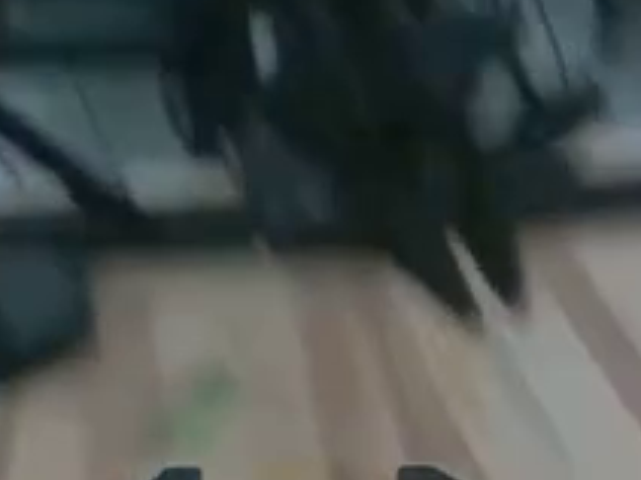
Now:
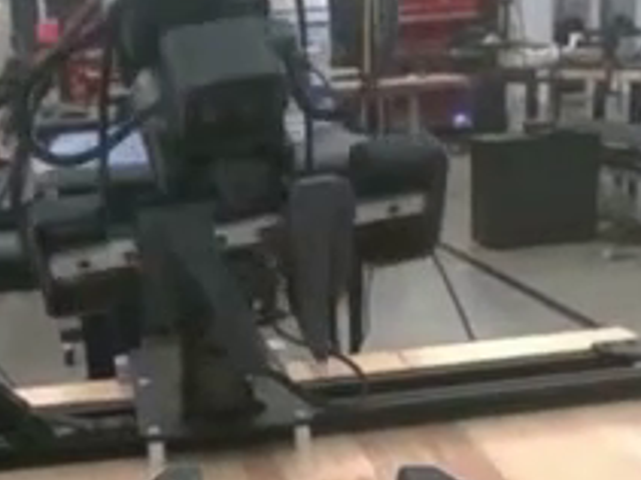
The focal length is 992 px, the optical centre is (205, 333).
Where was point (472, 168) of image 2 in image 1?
out of view
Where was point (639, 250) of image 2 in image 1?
out of view
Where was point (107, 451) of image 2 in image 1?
[219, 241]
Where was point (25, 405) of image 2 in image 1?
[142, 210]
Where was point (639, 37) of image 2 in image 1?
out of view
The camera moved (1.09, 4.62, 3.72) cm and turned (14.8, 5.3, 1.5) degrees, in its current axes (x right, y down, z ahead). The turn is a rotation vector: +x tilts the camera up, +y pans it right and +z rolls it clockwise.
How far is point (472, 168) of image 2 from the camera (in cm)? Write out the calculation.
In image 1: out of view, so can't triangulate
Depth by eye ≈ 459.0 cm
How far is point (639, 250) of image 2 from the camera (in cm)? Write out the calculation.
In image 1: out of view, so can't triangulate
Depth by eye ≈ 447.0 cm
